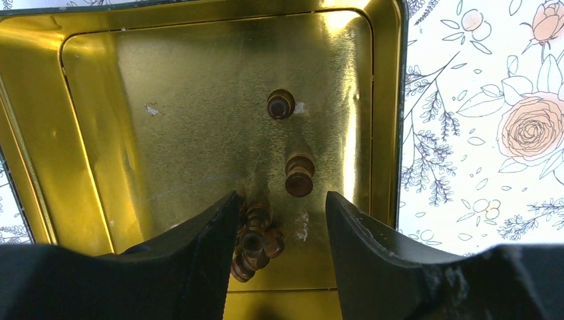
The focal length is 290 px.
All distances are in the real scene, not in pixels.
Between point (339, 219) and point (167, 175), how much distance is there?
11.1 centimetres

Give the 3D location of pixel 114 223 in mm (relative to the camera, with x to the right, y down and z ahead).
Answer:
(-110, 39, 184)

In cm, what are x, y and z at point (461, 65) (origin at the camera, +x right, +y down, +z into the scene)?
(9.5, -5.3, 15.2)

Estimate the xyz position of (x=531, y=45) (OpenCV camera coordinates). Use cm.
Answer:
(12.9, -6.1, 14.9)

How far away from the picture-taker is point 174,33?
0.150m

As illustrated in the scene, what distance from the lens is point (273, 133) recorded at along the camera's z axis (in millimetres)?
164

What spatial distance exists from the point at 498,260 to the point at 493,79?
159 mm

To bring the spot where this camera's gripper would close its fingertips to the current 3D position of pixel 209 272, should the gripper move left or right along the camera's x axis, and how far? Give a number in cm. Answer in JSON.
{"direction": "left", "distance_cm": 2.3}

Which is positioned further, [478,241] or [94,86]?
[478,241]

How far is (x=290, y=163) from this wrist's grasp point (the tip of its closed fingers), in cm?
2.3

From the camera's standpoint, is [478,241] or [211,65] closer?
[211,65]

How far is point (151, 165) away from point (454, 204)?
18.6cm

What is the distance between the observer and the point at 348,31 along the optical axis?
0.147m

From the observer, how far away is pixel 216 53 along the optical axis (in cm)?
15.2

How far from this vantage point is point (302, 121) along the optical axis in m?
0.161

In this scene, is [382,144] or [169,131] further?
[169,131]

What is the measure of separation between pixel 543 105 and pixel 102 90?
0.245 m

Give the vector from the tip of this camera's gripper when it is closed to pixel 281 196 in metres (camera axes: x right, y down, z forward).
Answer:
(-0.001, 0.002, 0.025)

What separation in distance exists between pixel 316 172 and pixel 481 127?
3.81 inches

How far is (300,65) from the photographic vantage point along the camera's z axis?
0.500ft

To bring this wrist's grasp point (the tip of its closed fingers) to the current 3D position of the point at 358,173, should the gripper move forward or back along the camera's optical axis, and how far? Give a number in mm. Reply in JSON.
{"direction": "forward", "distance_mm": 20}

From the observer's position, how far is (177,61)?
154mm

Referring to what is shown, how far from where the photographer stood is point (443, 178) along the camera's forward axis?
0.171m

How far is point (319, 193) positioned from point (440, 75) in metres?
0.093

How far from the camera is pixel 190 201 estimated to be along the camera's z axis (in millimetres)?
178
